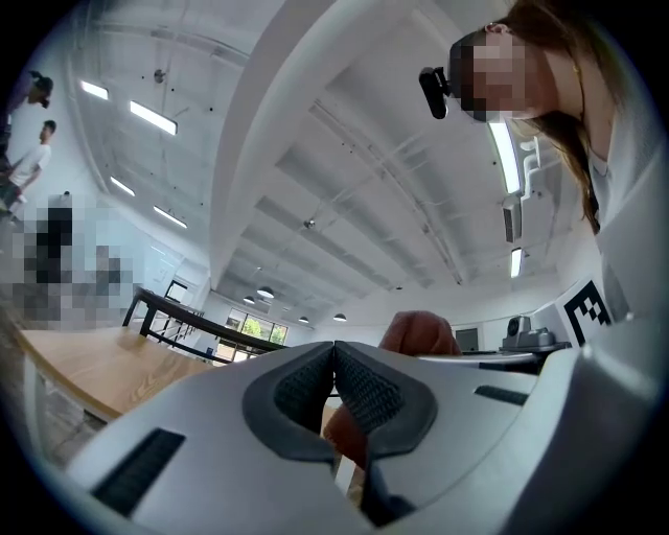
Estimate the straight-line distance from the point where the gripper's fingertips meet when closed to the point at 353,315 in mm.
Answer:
6894

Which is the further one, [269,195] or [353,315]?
[353,315]

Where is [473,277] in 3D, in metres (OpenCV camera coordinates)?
(4.308, 0.337, 4.014)

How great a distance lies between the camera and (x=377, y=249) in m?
3.986

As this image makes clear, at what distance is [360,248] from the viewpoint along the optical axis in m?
4.126

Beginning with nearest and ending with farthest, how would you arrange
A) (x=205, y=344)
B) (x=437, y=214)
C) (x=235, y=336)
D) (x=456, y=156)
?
(x=235, y=336), (x=456, y=156), (x=437, y=214), (x=205, y=344)

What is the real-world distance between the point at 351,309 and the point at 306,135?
627.8 cm

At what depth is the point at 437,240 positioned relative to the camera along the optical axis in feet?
9.955

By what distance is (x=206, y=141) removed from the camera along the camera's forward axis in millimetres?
2123

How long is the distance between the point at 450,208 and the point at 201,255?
736.7 centimetres

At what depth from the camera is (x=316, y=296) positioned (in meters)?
6.936

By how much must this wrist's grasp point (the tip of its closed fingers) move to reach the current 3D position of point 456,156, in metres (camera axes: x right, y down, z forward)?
(1.721, -1.620, 1.540)

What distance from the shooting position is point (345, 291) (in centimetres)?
617.4

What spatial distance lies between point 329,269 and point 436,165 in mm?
4082

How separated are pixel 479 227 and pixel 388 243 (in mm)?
2048

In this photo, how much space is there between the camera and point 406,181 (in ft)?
7.277

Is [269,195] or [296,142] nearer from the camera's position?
[296,142]

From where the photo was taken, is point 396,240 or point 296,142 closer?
point 296,142

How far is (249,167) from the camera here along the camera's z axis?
1.426 metres

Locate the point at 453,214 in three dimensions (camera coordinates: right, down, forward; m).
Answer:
(2.233, -0.975, 2.503)

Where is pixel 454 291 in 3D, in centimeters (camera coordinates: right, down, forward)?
(402.5, 82.0, 456.9)

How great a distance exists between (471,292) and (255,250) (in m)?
7.228

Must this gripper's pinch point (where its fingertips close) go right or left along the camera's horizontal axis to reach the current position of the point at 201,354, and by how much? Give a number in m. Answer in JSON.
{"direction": "left", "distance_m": 0.854}

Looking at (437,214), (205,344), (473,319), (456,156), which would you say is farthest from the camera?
(205,344)

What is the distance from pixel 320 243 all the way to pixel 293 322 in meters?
4.936

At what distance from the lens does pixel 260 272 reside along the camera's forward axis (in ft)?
19.754

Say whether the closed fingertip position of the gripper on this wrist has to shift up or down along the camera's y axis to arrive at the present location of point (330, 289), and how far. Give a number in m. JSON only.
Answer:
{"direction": "down", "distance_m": 0.872}
